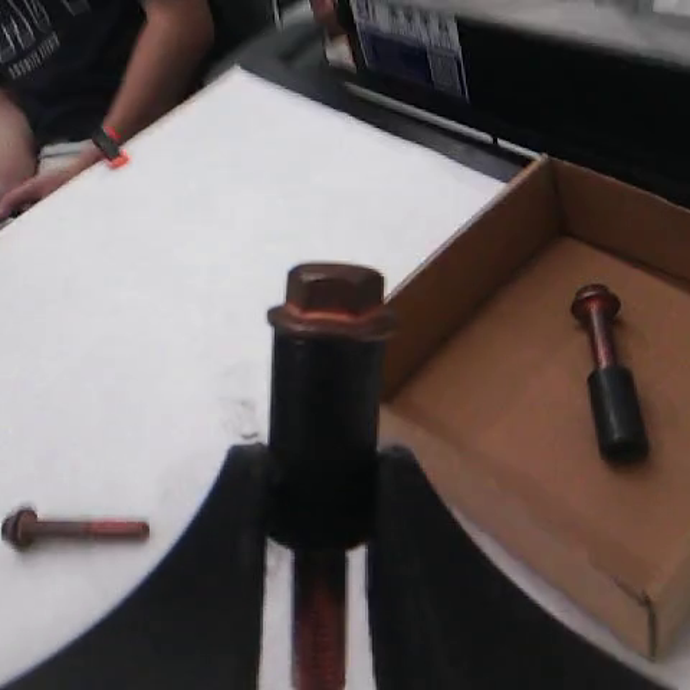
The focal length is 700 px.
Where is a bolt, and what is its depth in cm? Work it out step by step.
Position in the image: (20, 531)
Opposite edges: (2, 529), (148, 529)
Size in the image = 148 - 2 = 146 px
True size ≈ 7.0 cm
Depth = focal length · true size / size in the image = 700 · 7.0 / 146 = 33.6 cm
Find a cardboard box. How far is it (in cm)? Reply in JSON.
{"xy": [488, 355], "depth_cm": 32.2}
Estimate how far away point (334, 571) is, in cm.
11.1
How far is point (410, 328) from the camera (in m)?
0.319
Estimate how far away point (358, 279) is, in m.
0.108
